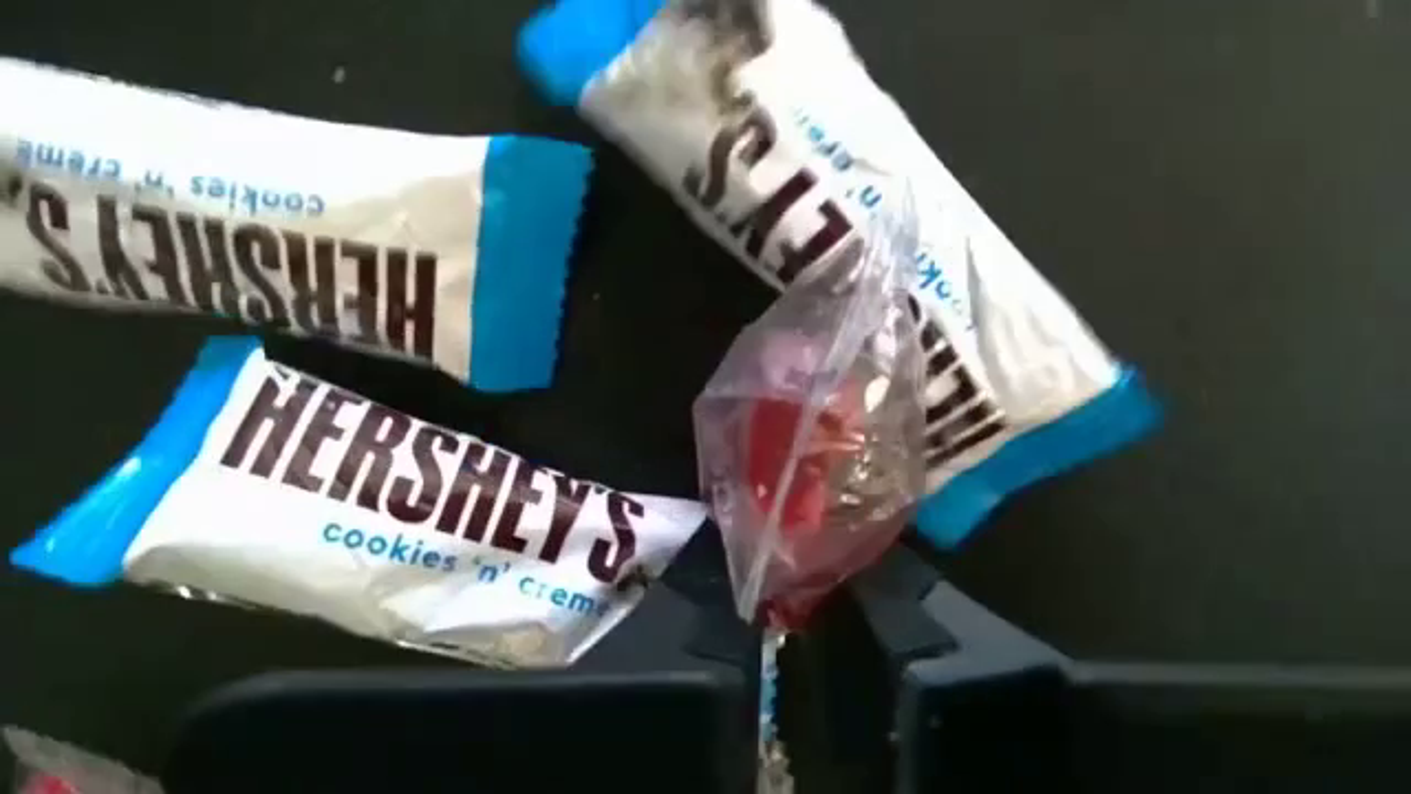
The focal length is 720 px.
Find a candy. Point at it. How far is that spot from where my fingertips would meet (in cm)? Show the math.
Where the fingertips would meet: pixel (789, 518), depth ≈ 10.9 cm
Candy: pixel (296, 503), depth ≈ 8.7 cm
Forward = object depth − fingertip depth = 8.7 − 10.9 = -2.2 cm
Right of the fingertips ≈ -6.2 cm
Down from the fingertips ≈ -0.5 cm
Distance = √(forward² + right² + down²) = √((-2.2)² + (-6.2)² + (-0.5)²) = 6.6 cm
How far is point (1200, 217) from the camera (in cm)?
9.9
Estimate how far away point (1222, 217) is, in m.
0.10
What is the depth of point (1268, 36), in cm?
9.4
